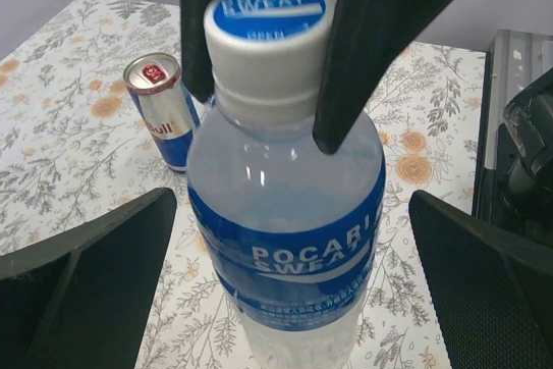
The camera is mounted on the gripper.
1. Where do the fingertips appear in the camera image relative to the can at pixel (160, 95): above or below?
Below.
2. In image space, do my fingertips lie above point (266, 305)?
Yes.
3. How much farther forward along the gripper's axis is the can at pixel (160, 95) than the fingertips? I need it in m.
Approx. 0.185 metres.
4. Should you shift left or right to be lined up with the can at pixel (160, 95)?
Left.
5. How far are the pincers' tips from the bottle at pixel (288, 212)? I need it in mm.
Approx. 49 millimetres.
